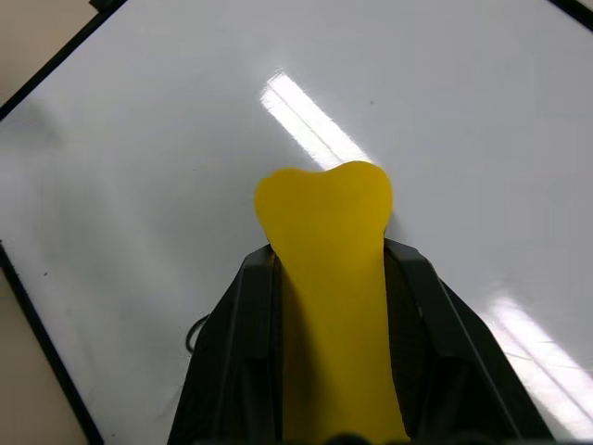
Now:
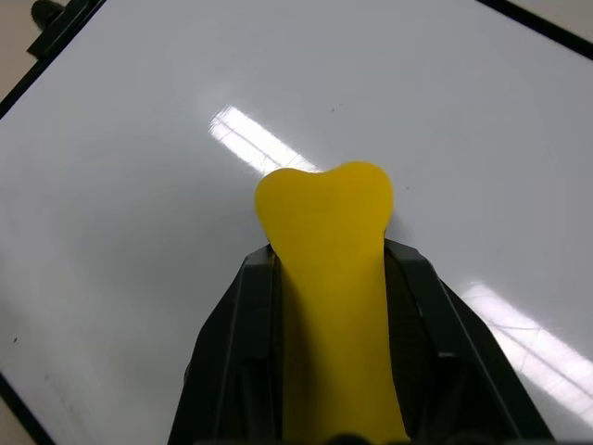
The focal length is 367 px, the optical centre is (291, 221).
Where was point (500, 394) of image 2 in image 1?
on the gripper
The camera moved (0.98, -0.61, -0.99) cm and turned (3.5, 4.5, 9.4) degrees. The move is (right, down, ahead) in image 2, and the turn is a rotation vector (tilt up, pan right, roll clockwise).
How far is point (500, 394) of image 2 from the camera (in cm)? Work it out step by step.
In image 1: it moves with the camera, so can't triangulate
Depth ≈ 5.8 cm
